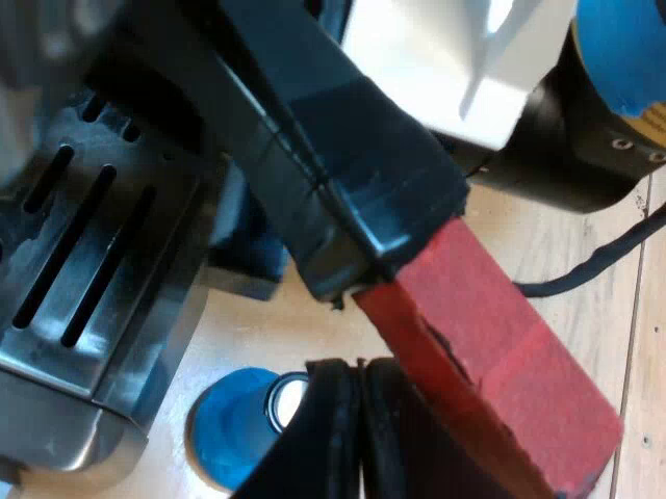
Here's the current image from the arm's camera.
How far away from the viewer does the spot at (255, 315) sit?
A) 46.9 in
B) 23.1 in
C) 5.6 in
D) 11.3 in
D)

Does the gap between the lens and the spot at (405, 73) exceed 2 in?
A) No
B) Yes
B)

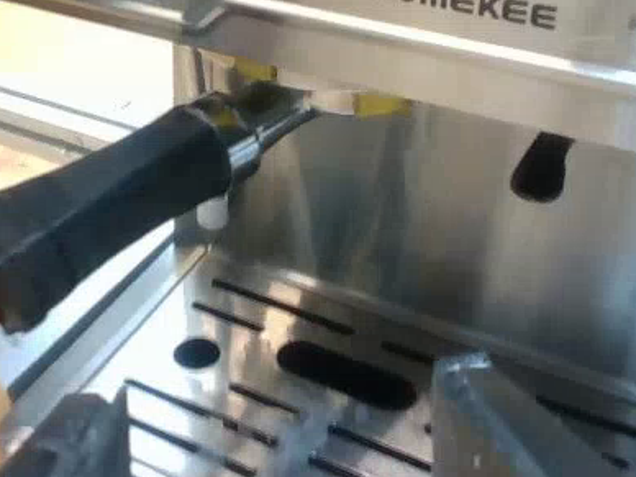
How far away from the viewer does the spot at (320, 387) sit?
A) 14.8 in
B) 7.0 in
A)

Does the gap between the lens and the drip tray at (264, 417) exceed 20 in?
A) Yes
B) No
B)

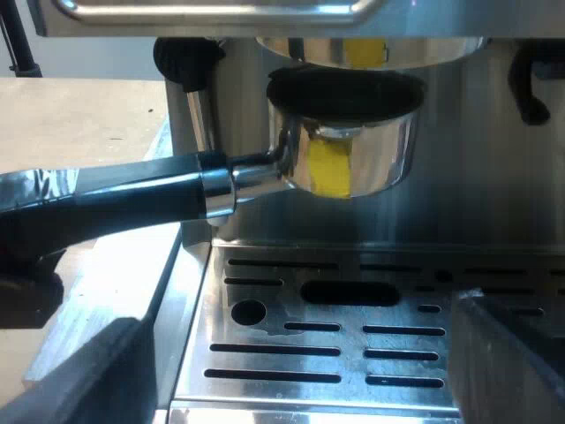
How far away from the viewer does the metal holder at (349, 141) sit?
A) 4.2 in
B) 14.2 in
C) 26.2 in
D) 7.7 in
D)

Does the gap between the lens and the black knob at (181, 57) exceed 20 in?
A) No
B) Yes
A)

